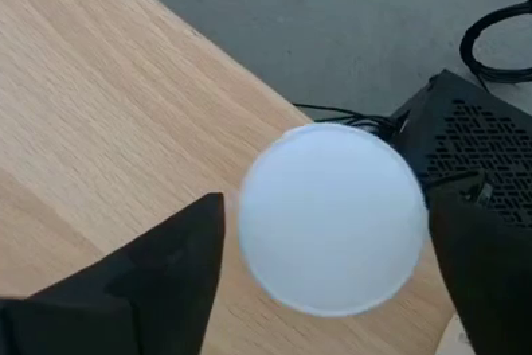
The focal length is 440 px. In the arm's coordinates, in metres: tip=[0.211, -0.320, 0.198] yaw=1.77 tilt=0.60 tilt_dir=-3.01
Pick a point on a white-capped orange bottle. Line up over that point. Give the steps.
White-capped orange bottle: pixel (332, 219)
Spot straight below the gripper: (326, 208)
Offset right in the picture: about 0.000 m
Offset up in the picture: about -0.003 m
Picture right, in the arm's axes = (cos(yaw), sin(yaw)) = (cos(1.77), sin(1.77)) = (-0.198, 0.980)
Picture up, in the arm's axes = (-sin(yaw), cos(yaw)) = (-0.980, -0.198)
Move = offset right * picture right + offset up * picture up = 0.000 * (-0.198, 0.980) + (-0.003) * (-0.980, -0.198) = (0.003, 0.001) m
Target = tip + move = (0.211, -0.320) + (0.003, 0.001) = (0.214, -0.319) m
Distance to move = sqrt(0.003^2 + 0.001^2) = 0.003 m
Lined up to begin with (within 0.02 m)? 0.003 < 0.02, so yes
